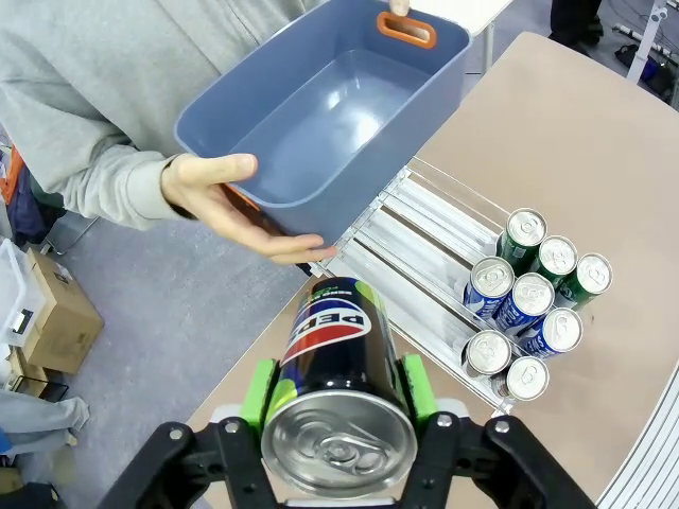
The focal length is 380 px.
(1) Where in the image can you see a blue bin?
Solution: (330, 127)
(2) How far into the scene is the spot at pixel (612, 294), counting from the camera? In metres, please.
Solution: approximately 0.503 m
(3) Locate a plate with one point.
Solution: no plate in this image
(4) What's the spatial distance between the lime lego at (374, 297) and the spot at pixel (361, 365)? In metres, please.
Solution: lime lego not visible
